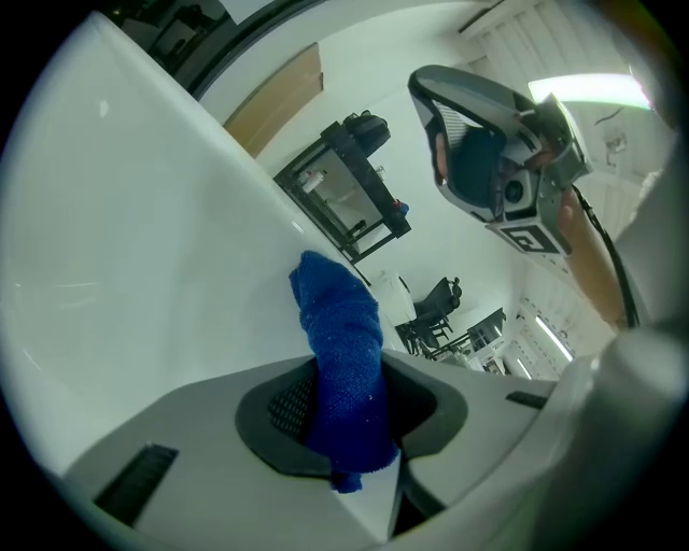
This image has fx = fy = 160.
Need the closer of point (411,196) and point (467,209) to the camera.

point (467,209)

Need the closer of point (404,245) and point (419,281) to the camera.

point (404,245)

Need the closer of point (402,180) and point (370,188) to the camera.

point (370,188)

how far point (402,180) from point (404,245)

about 0.79 meters

Does point (286,157) lie beyond 2.8 meters of the camera? Write 1 for yes and 0 for no.

0

What is the distance between point (467,209) and point (419,281), measured point to point?

about 2.40 meters

